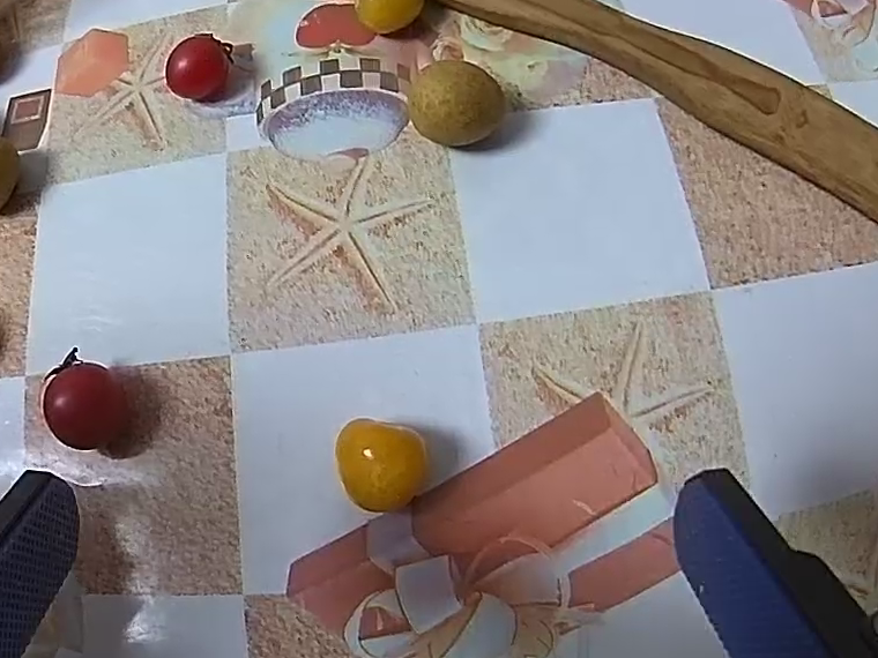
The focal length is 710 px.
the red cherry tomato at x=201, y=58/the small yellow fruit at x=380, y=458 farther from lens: the red cherry tomato
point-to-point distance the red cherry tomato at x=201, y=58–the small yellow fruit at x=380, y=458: 13.3 centimetres
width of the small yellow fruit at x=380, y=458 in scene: 2.1 centimetres
